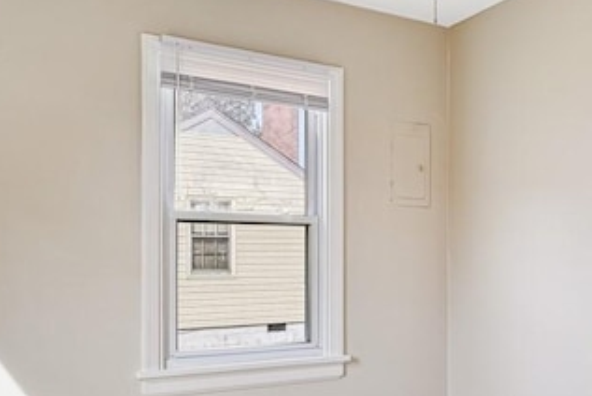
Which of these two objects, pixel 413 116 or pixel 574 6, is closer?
pixel 574 6

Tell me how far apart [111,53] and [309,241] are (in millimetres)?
1283

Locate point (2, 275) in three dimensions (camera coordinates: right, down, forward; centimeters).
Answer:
(-115, 31, 269)

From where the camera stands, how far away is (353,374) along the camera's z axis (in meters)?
3.38

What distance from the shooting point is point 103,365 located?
112 inches

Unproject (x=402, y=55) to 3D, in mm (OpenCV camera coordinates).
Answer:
(595, -787, 3665)

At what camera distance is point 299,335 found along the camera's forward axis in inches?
133

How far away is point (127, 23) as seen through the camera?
3.01 metres

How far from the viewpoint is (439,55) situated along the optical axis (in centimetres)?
379

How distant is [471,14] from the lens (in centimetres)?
359

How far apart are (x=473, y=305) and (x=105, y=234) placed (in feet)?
6.34

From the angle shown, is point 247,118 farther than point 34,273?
Yes

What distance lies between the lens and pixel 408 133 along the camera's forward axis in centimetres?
364

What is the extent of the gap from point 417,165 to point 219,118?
1.15 m

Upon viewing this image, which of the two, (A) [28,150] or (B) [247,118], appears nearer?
(A) [28,150]

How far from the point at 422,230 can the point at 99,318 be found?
5.81 feet

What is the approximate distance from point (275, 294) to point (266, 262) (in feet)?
0.56

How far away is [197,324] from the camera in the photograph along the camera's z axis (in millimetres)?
3118

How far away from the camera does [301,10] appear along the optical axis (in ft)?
11.1

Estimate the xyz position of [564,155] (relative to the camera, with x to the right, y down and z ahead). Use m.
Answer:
(1.25, -0.20, 2.98)

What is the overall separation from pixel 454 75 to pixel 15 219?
7.87 ft
